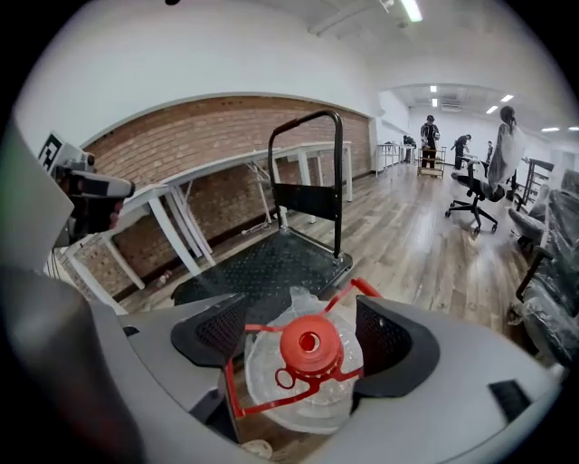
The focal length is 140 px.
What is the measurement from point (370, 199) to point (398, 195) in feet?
1.65

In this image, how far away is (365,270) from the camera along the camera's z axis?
775mm

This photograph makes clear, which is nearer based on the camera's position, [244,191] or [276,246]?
[276,246]

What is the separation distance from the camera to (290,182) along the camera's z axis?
1.74 metres

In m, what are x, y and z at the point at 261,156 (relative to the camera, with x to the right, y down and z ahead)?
(-0.248, -0.541, 0.894)

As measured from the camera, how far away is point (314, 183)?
2.03m

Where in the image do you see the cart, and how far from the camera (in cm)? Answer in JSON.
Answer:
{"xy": [270, 264], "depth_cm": 72.1}

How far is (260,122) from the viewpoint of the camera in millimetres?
1242

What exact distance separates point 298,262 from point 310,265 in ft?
0.23

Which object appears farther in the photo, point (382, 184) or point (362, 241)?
point (382, 184)

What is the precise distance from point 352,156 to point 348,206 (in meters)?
1.53

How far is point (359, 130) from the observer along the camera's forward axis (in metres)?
2.38

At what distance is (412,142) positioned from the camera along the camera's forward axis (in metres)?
3.89

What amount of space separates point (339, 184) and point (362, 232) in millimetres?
785

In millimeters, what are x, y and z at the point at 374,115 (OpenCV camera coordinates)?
(1768, -2650, 2306)

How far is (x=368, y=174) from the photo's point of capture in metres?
3.05

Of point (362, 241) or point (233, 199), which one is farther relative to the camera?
point (233, 199)

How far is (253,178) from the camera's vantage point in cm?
141.3

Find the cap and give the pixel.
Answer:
(308, 343)

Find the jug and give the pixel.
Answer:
(270, 393)
